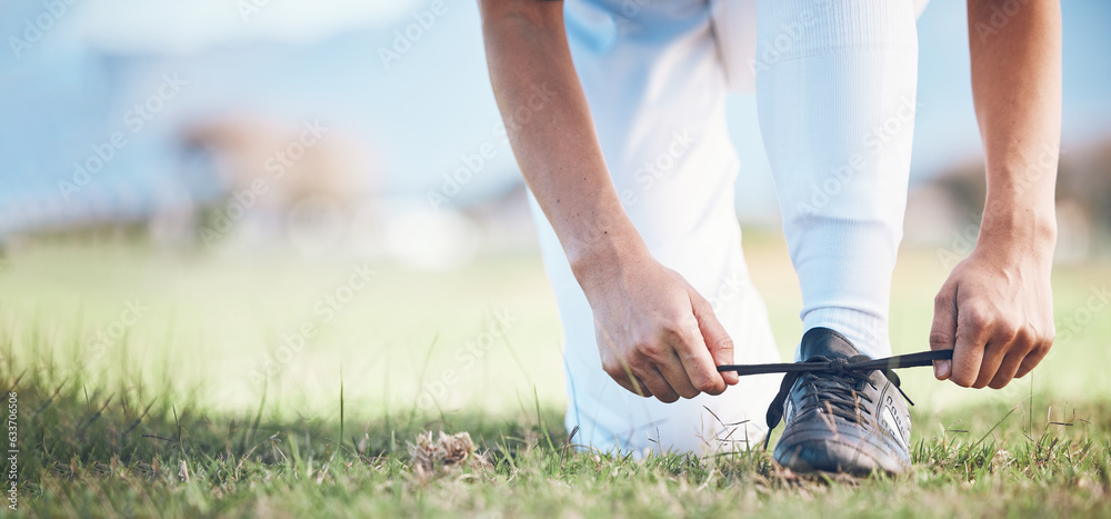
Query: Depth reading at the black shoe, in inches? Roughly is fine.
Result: 25 inches.
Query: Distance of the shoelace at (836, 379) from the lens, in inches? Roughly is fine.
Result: 26 inches.
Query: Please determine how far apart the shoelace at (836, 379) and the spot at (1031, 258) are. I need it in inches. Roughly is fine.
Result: 8 inches.
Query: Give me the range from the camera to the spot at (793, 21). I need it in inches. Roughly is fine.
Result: 28 inches.
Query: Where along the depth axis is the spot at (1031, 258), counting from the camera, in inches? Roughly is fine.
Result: 27 inches.
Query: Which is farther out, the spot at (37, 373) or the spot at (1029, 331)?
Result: The spot at (37, 373).
